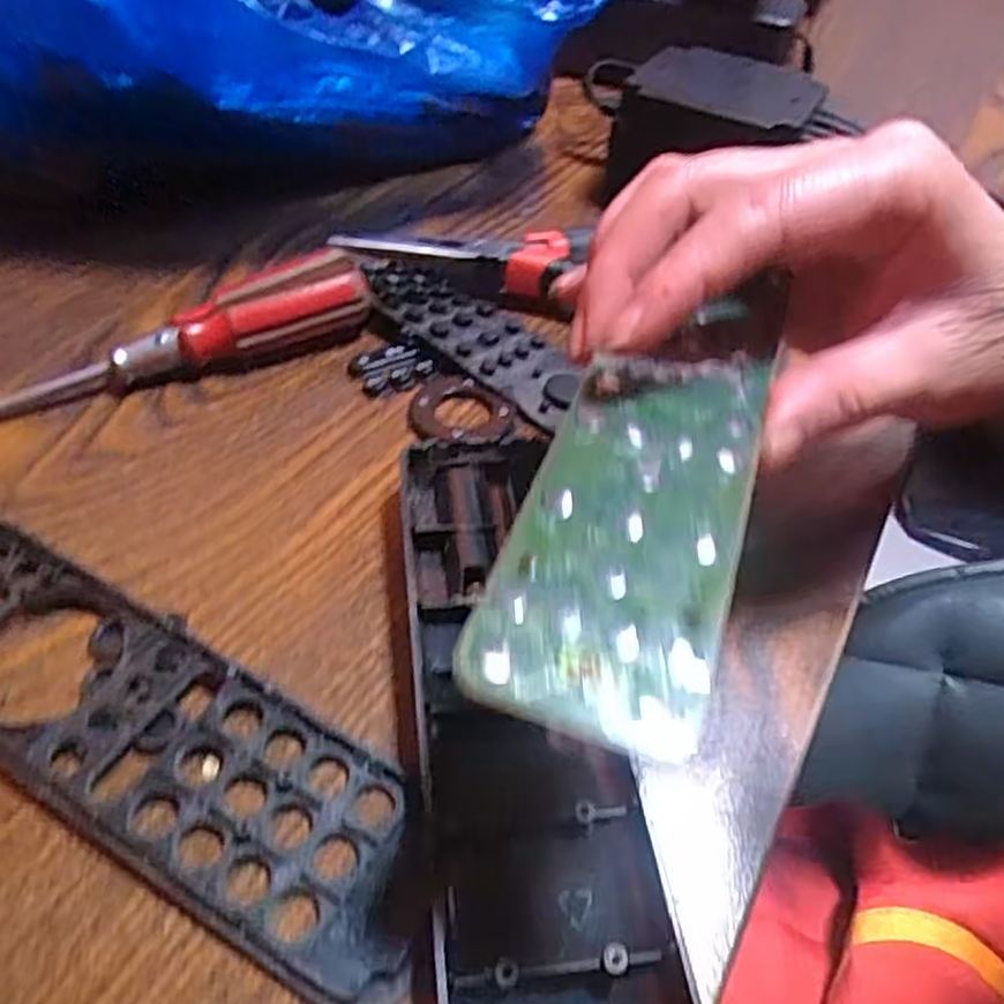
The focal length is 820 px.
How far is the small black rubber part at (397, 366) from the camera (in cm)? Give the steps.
Edges: (353, 379), (429, 353)
True size: about 2.7 cm
Size in pixels = sqrt((429 - 353)^2 + (379 - 353)^2) = 80 px
Distance from the camera = focal length * true size / size in pixels = 820 * 2.7 / 80 = 27.7 cm
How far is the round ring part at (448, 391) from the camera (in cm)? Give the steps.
Edges: (407, 409), (514, 415)
True size: about 3.4 cm
Size in pixels = sqrt((514 - 407)^2 + (415 - 409)^2) = 107 px
Distance from the camera = focal length * true size / size in pixels = 820 * 3.4 / 107 = 26.1 cm
